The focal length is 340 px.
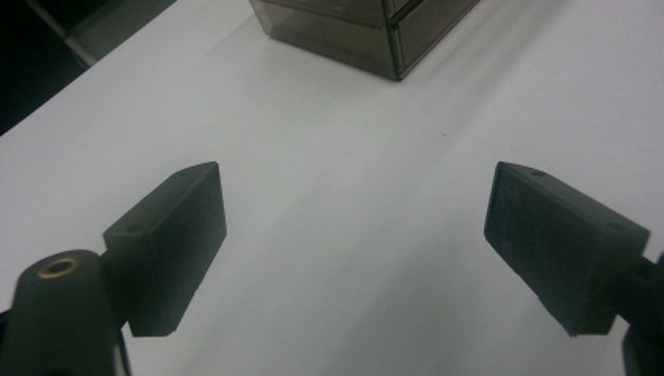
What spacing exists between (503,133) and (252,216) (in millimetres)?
130

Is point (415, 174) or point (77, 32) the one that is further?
point (77, 32)

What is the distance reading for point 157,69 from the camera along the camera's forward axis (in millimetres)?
302

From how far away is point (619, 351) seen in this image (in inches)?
4.14

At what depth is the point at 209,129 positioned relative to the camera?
9.08 inches

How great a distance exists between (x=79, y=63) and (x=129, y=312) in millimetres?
1930

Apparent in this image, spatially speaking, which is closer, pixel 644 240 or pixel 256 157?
pixel 644 240

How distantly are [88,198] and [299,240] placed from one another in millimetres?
165

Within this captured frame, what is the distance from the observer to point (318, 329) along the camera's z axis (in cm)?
13.6

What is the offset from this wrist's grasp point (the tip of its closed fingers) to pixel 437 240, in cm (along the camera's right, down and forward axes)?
(3.4, 2.0, 3.0)

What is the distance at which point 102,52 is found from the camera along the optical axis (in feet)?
4.750

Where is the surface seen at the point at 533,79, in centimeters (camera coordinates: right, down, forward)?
(10.3, -5.6, 17.3)

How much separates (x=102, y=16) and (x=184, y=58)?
4.935ft

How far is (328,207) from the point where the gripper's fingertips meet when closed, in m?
0.057

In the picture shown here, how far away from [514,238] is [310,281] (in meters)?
0.086

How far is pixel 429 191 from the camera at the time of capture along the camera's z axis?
15.5 centimetres

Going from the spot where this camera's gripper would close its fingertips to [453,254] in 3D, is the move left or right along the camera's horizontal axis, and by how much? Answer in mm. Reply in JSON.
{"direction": "right", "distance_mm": 39}

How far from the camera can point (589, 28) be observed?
0.180 metres

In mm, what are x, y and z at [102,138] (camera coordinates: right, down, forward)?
(-181, -39, 266)

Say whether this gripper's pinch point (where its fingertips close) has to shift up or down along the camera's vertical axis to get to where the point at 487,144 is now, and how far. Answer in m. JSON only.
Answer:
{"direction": "up", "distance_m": 0.022}

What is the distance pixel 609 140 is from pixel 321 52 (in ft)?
0.556

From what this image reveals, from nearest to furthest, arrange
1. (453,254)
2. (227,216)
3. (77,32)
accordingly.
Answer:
(453,254), (227,216), (77,32)

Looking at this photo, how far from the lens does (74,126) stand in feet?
0.954

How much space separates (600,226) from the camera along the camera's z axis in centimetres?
6.6

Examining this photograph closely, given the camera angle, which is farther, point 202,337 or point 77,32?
point 77,32

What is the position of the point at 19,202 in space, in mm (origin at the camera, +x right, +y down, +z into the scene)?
(-231, 11, 250)

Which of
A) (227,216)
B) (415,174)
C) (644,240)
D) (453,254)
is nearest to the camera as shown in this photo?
(644,240)
